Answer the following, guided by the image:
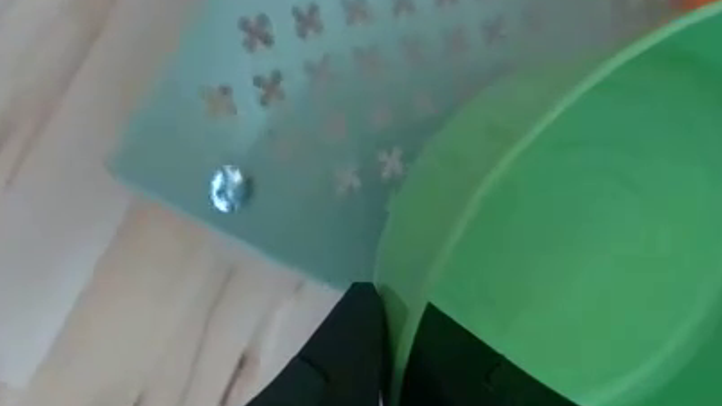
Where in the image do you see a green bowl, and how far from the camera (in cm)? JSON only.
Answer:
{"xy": [611, 221], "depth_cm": 13.7}

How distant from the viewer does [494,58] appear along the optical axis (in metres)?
0.139

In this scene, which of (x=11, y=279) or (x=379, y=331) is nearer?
(x=379, y=331)

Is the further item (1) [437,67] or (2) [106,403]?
(2) [106,403]

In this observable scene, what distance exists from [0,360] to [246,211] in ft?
0.563

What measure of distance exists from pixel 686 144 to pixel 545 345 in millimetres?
56

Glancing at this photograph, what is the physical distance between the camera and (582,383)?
14.7 centimetres

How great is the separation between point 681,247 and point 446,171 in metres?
0.077

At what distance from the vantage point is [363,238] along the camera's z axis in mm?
131

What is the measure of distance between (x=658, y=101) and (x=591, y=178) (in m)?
0.020

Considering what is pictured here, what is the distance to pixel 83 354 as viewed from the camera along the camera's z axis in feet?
0.778

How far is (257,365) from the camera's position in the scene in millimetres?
270

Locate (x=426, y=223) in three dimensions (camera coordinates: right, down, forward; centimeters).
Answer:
(1.0, 0.3, 9.6)

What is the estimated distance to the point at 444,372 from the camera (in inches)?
2.83

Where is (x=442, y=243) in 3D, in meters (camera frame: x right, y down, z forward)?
(0.011, 0.006, 0.084)

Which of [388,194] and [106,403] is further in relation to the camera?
[106,403]

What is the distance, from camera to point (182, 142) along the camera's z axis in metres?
0.113

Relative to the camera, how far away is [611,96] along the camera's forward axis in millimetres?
122
